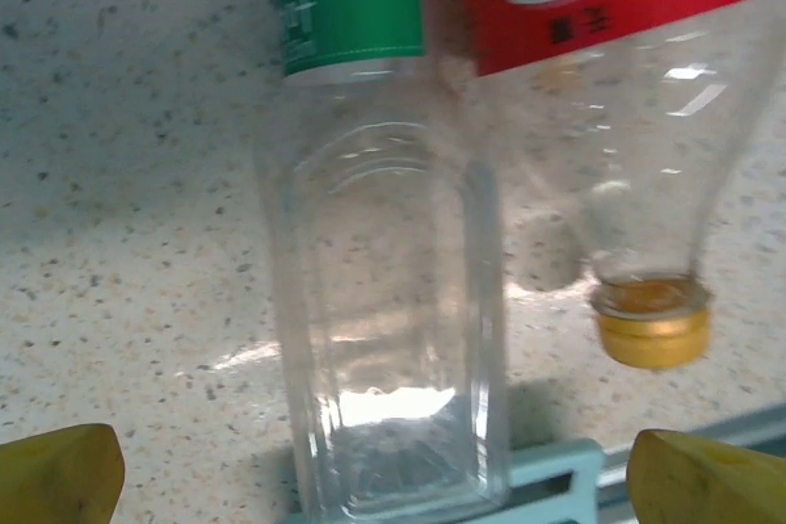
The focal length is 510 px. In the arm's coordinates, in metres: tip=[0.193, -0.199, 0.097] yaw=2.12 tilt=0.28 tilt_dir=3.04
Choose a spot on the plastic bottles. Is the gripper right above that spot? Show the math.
Plastic bottles: at (385, 347)
Spot straight below the gripper: (332, 307)
Gap right in the image: about 0.019 m
Gap up in the image: about -0.015 m
Image right, in the arm's axes = (cos(yaw), sin(yaw)) = (cos(2.12), sin(2.12)) = (-0.522, 0.853)
Image up, in the arm's axes = (-sin(yaw), cos(yaw)) = (-0.853, -0.522)
Move = gap right * image right + gap up * image up = 0.019 * (-0.522, 0.853) + (-0.015) * (-0.853, -0.522) = (0.003, 0.024) m
New position = tip + move = (0.193, -0.199) + (0.003, 0.024) = (0.196, -0.175) m
Distance to move = sqrt(0.003^2 + 0.024^2) = 0.024 m
Lined up (within 0.02 m)? 0.024 >= 0.02, so no
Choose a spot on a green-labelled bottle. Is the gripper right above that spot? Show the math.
Green-labelled bottle: at (385, 307)
Spot straight below the gripper: (332, 307)
Gap right in the image: about 0.018 m
Gap up in the image: about -0.001 m
Image right, in the arm's axes = (cos(yaw), sin(yaw)) = (cos(2.12), sin(2.12)) = (-0.522, 0.853)
Image up, in the arm's axes = (-sin(yaw), cos(yaw)) = (-0.853, -0.522)
Move = gap right * image right + gap up * image up = 0.018 * (-0.522, 0.853) + (-0.001) * (-0.853, -0.522) = (-0.009, 0.016) m
New position = tip + move = (0.193, -0.199) + (-0.009, 0.016) = (0.184, -0.183) m
Distance to move = sqrt((-0.009)^2 + 0.016^2) = 0.018 m
Lined up (within 0.02 m)? 0.018 < 0.02, so yes
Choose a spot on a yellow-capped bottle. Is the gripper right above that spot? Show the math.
Yellow-capped bottle: at (641, 176)
Spot straight below the gripper: (332, 307)
Gap right in the image: about 0.107 m
Gap up in the image: about 0.043 m
Image right, in the arm's axes = (cos(yaw), sin(yaw)) = (cos(2.12), sin(2.12)) = (-0.522, 0.853)
Image up, in the arm's axes = (-sin(yaw), cos(yaw)) = (-0.853, -0.522)
Move = gap right * image right + gap up * image up = 0.107 * (-0.522, 0.853) + 0.043 * (-0.853, -0.522) = (-0.093, 0.069) m
New position = tip + move = (0.193, -0.199) + (-0.093, 0.069) = (0.100, -0.130) m
Distance to move = sqrt((-0.093)^2 + 0.069^2) = 0.116 m
Lined up (within 0.02 m)? 0.116 >= 0.02, so no
